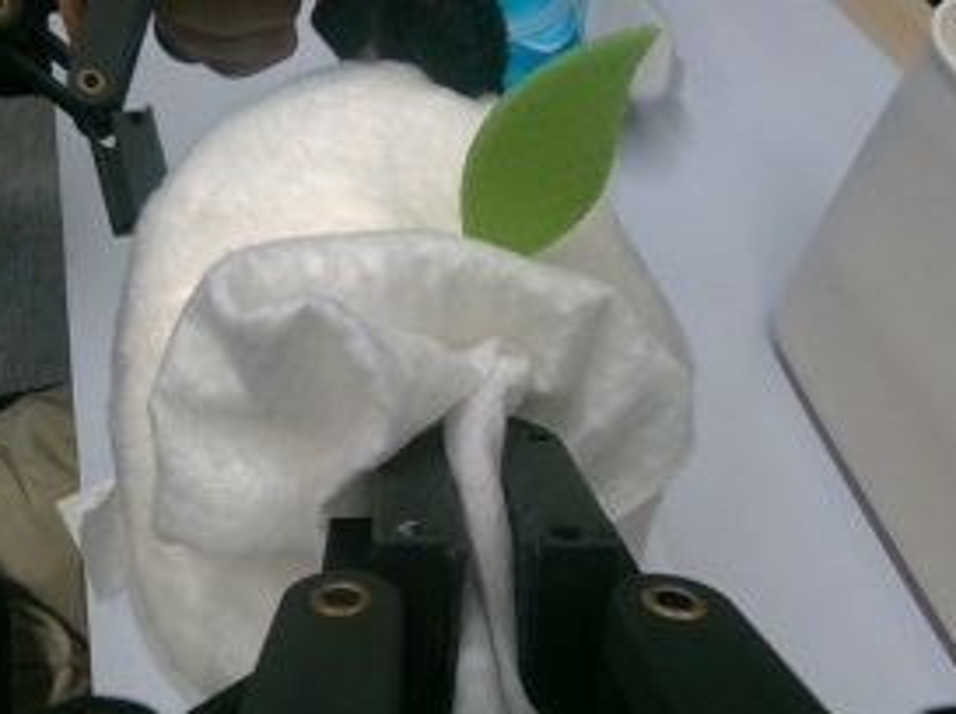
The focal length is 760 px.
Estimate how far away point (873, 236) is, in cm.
27.2
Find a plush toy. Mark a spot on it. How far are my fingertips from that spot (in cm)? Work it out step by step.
Where the fingertips would meet: at (445, 464), depth ≈ 11.2 cm
Plush toy: at (393, 285), depth ≈ 9.6 cm
Ahead = object depth - fingertip depth = 9.6 - 11.2 = -1.6 cm
Right of the fingertips ≈ -0.8 cm
Down from the fingertips ≈ -2.3 cm
Distance = sqrt(ahead^2 + right^2 + down^2) = sqrt((-1.6)^2 + (-0.8)^2 + (-2.3)^2) = 2.9 cm
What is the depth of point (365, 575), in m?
0.073
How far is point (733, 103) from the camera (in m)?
0.449
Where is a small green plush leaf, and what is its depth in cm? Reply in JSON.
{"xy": [541, 148], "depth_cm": 9.6}
